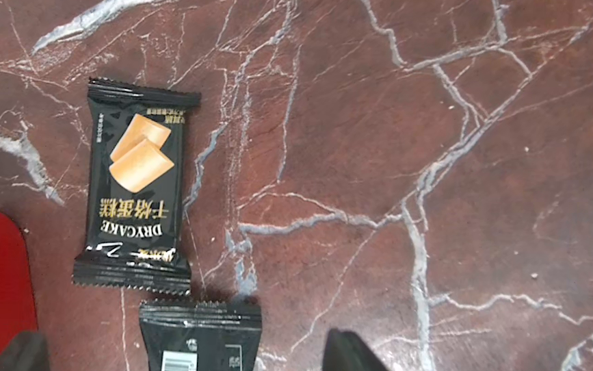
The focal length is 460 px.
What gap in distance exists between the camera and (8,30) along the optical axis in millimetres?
203

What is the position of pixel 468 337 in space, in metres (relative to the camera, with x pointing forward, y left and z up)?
(0.242, -0.070, -0.058)

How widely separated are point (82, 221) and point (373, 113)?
0.149 m

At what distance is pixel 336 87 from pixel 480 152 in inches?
2.72

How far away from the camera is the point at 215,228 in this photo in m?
0.225

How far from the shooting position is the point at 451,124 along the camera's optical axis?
23.6 cm

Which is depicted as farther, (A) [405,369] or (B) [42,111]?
(A) [405,369]

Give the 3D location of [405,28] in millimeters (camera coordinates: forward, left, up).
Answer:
(231, -50, 71)

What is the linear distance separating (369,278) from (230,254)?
6.3cm

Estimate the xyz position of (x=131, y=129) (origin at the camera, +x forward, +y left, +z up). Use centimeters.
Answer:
(20.3, 7.6, 2.4)

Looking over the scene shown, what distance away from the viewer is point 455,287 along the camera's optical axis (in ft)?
0.787

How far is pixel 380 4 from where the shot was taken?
0.229 metres

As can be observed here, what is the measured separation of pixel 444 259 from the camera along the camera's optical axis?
0.239m

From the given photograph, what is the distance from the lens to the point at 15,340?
0.276ft

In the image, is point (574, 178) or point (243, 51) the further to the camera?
point (574, 178)

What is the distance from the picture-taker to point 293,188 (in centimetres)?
22.8

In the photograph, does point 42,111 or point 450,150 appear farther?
point 450,150

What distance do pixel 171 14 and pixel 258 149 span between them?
77 millimetres

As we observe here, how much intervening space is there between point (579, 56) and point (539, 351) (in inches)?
4.85

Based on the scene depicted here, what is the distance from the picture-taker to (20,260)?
205 millimetres

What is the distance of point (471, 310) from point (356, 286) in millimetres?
50
